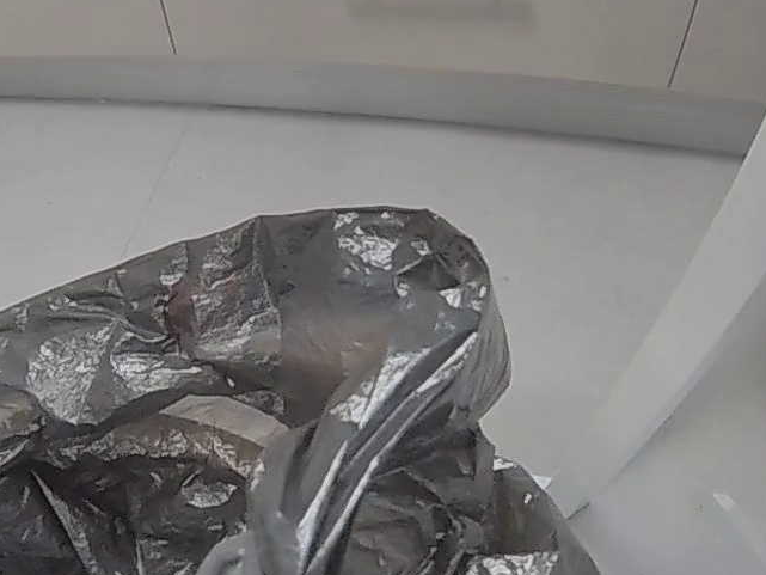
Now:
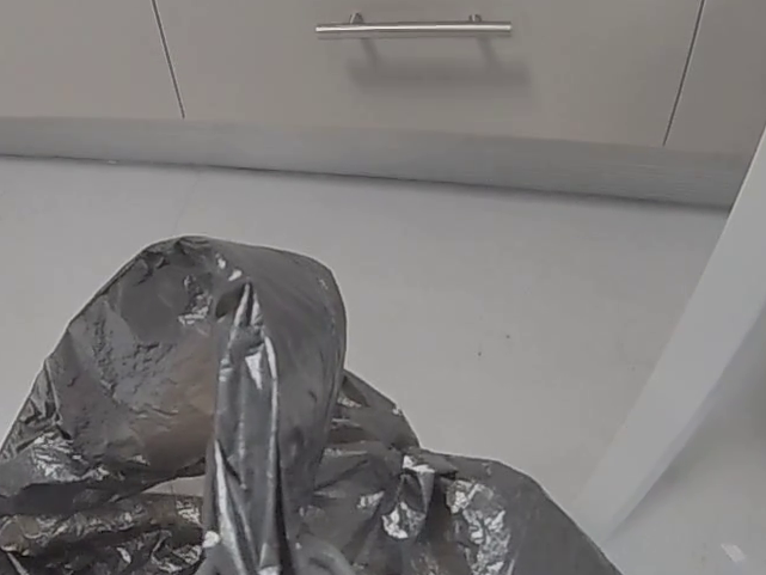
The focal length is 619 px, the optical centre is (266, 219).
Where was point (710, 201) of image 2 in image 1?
[716, 147]
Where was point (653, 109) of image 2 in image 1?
[659, 50]
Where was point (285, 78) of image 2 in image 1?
[279, 12]
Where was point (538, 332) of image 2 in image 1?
[537, 276]
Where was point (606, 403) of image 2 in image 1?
[605, 349]
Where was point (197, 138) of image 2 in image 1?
[190, 75]
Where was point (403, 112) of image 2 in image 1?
[401, 48]
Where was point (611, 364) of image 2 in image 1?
[610, 309]
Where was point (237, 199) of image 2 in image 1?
[231, 138]
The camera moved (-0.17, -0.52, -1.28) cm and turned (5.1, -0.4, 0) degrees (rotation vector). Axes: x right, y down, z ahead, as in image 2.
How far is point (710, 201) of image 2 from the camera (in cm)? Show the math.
Match in image 1: (716, 147)
Lens distortion: too large to triangulate
Depth by eye ≈ 56.7 cm
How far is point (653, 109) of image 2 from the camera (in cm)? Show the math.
Match in image 1: (659, 50)
Lens distortion: too large to triangulate
Depth by eye ≈ 47.1 cm
